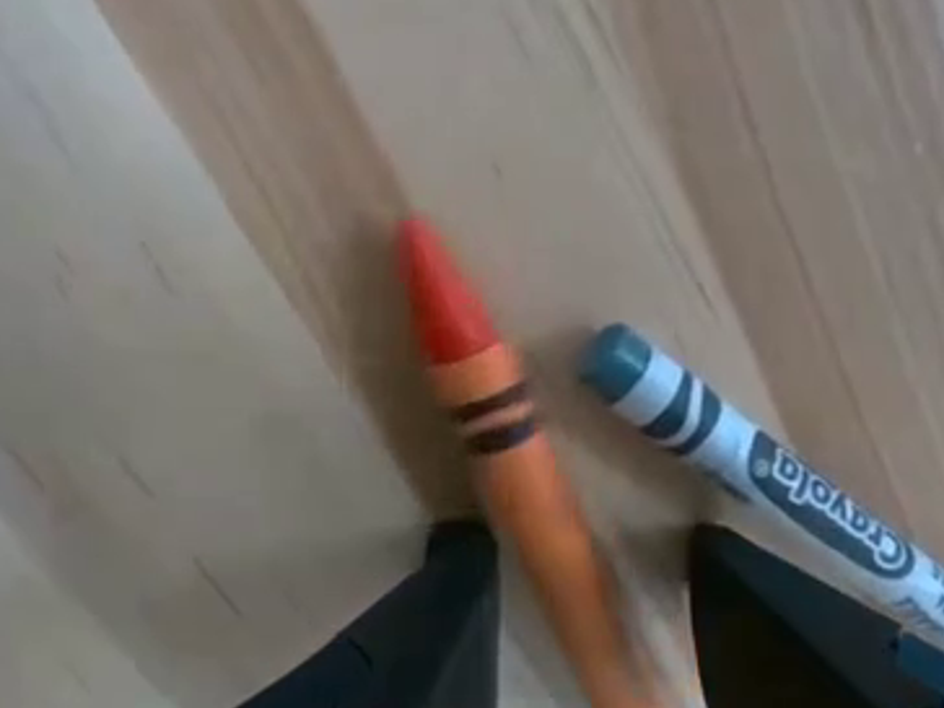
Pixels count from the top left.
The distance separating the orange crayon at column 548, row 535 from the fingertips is 0.5 inches.
